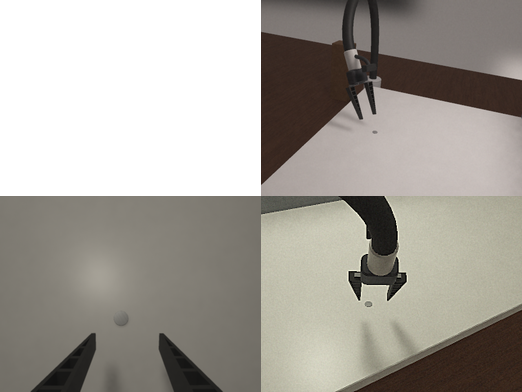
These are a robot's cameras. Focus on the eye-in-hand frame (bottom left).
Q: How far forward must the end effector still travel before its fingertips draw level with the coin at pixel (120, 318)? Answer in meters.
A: 0.060
